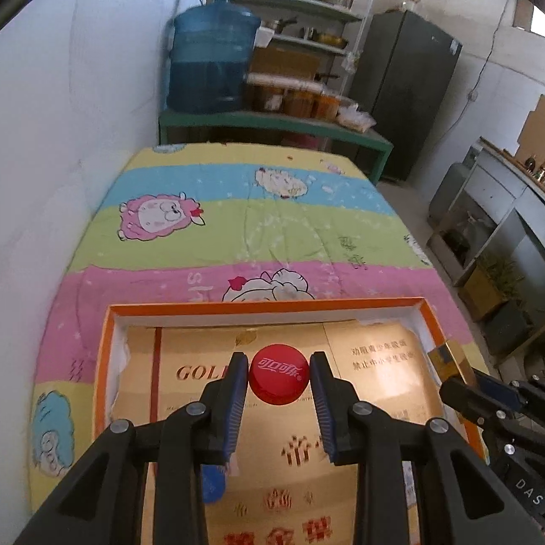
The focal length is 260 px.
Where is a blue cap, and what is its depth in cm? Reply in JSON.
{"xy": [213, 484], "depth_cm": 12.5}
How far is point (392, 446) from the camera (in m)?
0.060
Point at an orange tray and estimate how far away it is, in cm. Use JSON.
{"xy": [266, 307], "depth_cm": 21.0}
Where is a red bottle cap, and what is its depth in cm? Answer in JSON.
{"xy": [279, 374], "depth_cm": 11.8}
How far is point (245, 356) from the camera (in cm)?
11.9
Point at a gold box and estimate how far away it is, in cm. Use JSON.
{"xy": [451, 361], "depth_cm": 13.7}
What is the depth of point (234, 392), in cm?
9.1
